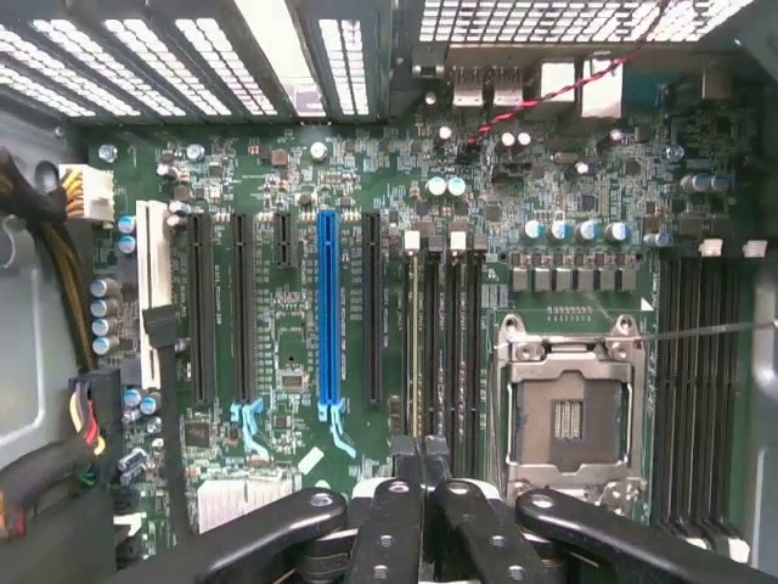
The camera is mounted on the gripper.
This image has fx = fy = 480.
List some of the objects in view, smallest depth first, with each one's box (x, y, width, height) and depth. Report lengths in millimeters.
black cable bundle: [0, 147, 96, 227]; 181 mm
black memory slot: [231, 214, 24, 189]; 225 mm
black memory slot: [187, 214, 28, 191]; 227 mm
blue expansion slot: [317, 210, 23, 211]; 227 mm
black memory slot: [362, 212, 22, 194]; 230 mm
black memory slot: [422, 251, 18, 185]; 231 mm
green motherboard: [90, 105, 665, 450]; 231 mm
black memory slot: [464, 251, 19, 227]; 233 mm
black memory slot: [712, 260, 27, 261]; 235 mm
black memory slot: [399, 258, 14, 176]; 235 mm
black memory slot: [444, 258, 19, 218]; 236 mm

